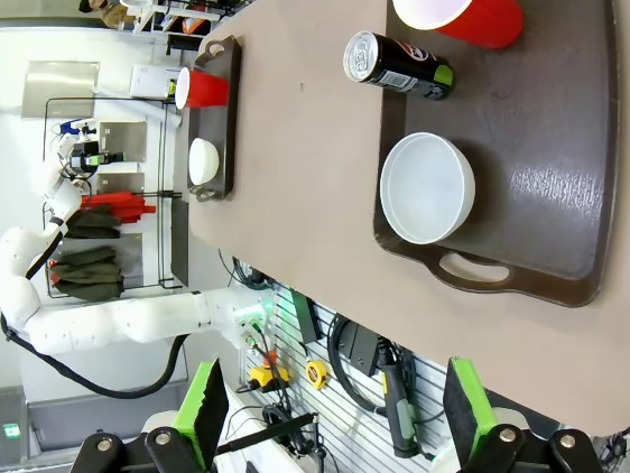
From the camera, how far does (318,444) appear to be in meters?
0.90

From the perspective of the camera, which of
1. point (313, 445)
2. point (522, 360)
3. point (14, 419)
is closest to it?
point (522, 360)

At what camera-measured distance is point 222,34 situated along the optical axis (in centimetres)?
95.9

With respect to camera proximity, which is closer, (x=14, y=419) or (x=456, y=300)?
(x=456, y=300)

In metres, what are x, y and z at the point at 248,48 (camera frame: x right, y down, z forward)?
(-0.150, -0.418, 0.835)

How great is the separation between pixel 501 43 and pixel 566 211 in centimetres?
17.9

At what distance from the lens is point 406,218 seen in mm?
447

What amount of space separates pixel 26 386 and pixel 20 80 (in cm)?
313.1

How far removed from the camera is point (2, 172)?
10.075ft

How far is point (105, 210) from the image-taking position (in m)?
3.59

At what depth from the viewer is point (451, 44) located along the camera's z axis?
0.41 meters

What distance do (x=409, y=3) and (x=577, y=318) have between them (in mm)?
328

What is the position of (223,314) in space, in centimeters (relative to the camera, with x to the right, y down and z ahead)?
(-24.2, 20.4, 104.5)

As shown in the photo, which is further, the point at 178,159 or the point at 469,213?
the point at 178,159

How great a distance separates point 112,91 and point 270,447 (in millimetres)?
3737

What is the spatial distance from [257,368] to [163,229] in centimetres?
355.7

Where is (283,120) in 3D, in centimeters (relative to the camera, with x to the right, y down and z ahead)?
(-5.9, -21.1, 72.0)

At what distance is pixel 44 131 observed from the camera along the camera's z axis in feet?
10.59

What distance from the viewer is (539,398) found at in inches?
13.65

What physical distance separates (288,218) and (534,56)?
48.9 centimetres

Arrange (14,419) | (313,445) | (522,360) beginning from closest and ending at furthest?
(522,360)
(313,445)
(14,419)

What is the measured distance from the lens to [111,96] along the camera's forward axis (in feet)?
11.61

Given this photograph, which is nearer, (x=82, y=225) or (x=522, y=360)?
(x=522, y=360)
